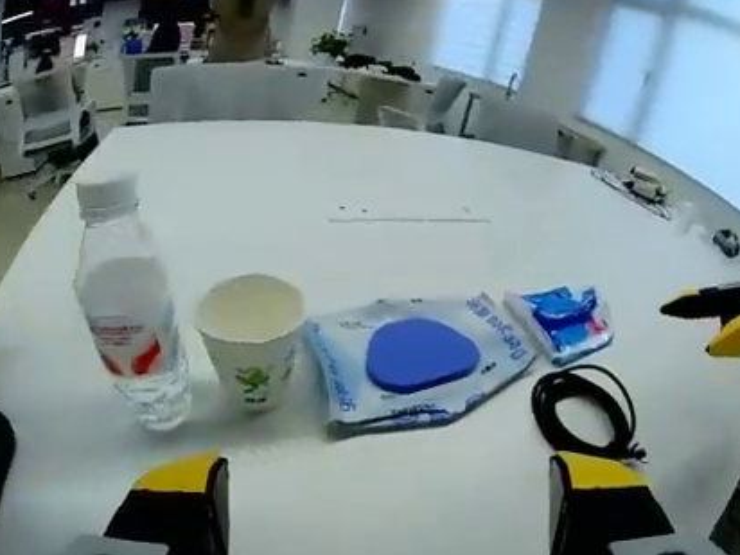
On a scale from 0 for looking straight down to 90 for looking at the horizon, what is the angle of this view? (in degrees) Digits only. 56
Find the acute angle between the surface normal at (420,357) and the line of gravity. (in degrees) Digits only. 3
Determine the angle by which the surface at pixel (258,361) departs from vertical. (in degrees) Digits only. 7
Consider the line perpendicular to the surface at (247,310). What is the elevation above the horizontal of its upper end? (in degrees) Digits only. 81
